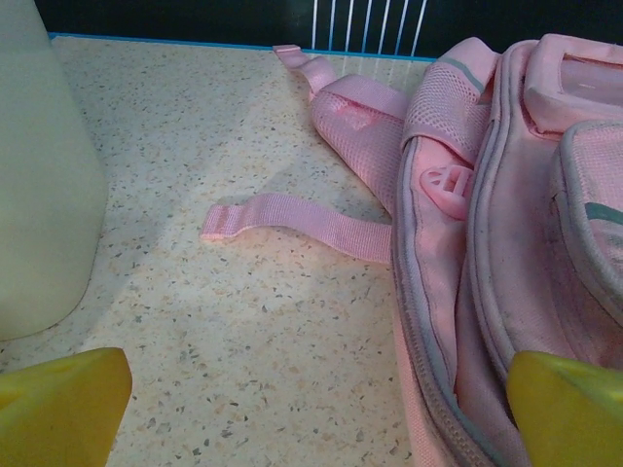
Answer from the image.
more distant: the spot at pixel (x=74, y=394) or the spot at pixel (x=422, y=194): the spot at pixel (x=422, y=194)
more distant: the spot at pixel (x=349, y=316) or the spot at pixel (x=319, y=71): the spot at pixel (x=319, y=71)
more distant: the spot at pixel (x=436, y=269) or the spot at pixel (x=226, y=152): the spot at pixel (x=226, y=152)
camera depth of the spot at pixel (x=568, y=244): 0.15 m
